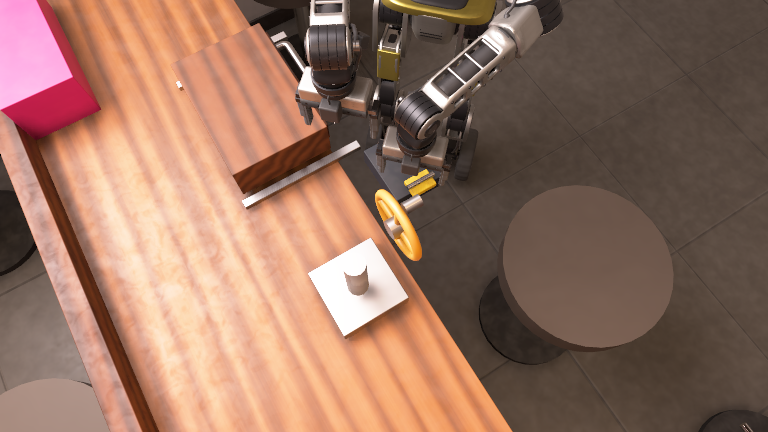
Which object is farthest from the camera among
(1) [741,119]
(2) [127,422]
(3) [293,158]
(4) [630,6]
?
(4) [630,6]

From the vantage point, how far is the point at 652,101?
95.72 inches

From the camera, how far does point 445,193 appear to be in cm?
227.4

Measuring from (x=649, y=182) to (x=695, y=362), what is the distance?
2.360 feet

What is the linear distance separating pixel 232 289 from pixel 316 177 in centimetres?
30.3

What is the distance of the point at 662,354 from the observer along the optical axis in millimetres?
2032

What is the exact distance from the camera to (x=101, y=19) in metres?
1.42

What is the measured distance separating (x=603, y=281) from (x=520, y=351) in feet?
2.17

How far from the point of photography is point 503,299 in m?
2.08

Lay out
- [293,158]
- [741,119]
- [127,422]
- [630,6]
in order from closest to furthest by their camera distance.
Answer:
1. [127,422]
2. [293,158]
3. [741,119]
4. [630,6]

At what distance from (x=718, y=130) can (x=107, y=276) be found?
238.8cm

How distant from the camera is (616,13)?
8.565ft

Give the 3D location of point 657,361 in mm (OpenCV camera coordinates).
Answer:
(990, 527, 2023)

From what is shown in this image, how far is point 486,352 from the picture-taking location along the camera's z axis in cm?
203.8

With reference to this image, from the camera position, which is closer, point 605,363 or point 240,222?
point 240,222

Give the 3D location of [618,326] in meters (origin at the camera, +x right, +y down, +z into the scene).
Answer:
(0.585, 0.276, 1.393)

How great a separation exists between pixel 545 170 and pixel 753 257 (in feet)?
2.80

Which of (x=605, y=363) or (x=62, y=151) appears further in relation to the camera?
(x=605, y=363)

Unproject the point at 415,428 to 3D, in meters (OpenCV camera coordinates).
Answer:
(0.059, 0.401, 1.055)

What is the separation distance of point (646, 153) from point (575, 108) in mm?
347

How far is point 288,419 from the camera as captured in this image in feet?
3.48

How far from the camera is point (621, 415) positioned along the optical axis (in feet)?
6.42

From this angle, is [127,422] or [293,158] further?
[293,158]
